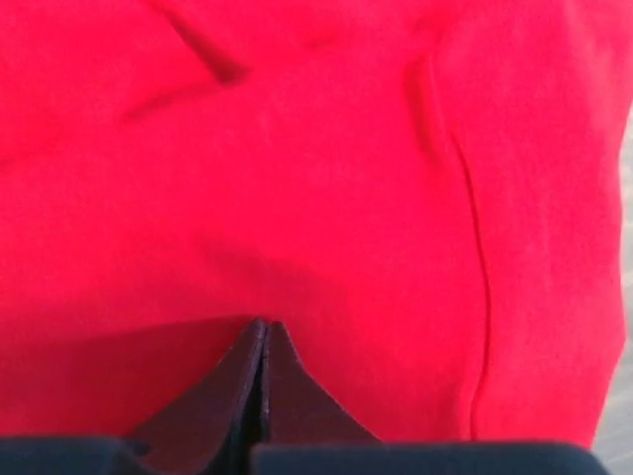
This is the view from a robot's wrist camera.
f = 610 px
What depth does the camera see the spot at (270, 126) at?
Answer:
6in.
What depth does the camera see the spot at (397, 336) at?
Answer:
7in.
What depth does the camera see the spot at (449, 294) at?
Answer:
7in.
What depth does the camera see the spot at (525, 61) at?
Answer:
7in.
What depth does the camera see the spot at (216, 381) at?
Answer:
4in.
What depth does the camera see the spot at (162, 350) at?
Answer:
6in.
